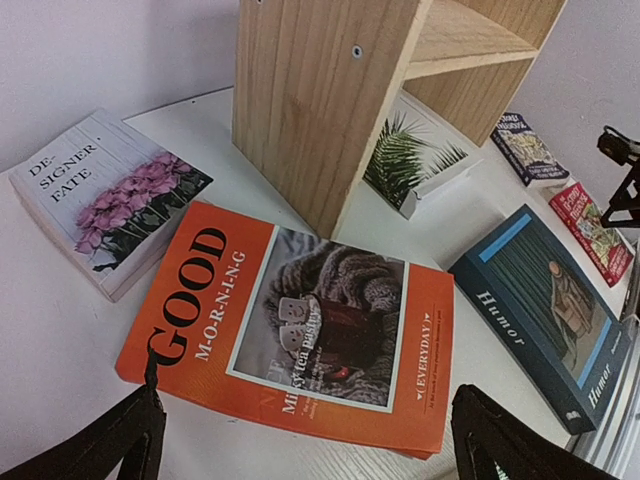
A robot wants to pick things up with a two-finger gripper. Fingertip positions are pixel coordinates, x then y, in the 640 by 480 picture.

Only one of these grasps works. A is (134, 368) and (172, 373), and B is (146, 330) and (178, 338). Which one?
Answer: A

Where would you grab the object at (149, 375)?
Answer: [[133, 368], [174, 374]]

